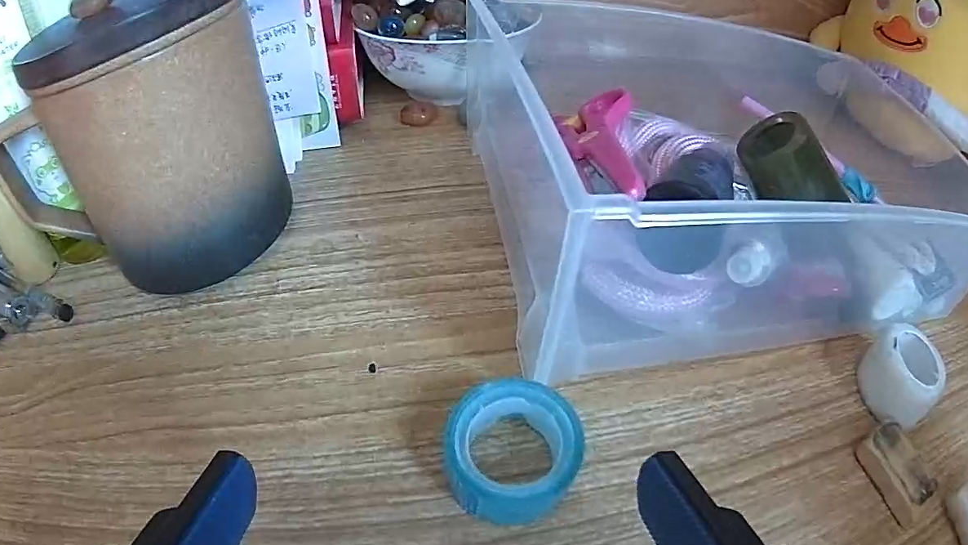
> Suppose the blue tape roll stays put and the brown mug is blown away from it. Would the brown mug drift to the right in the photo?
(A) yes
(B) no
(B) no
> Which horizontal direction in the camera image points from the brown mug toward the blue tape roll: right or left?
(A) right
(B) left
(A) right
